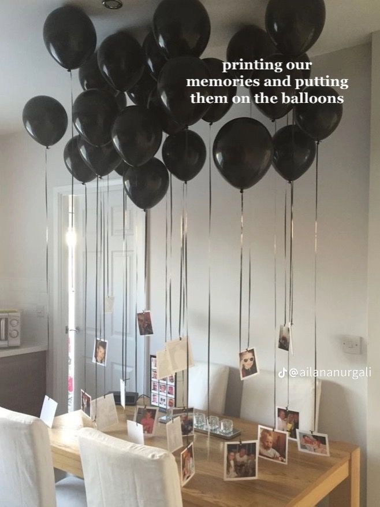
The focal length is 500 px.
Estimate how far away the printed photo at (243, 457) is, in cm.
181.8
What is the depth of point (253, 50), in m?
2.02
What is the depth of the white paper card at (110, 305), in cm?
255.5
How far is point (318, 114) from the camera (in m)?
2.03
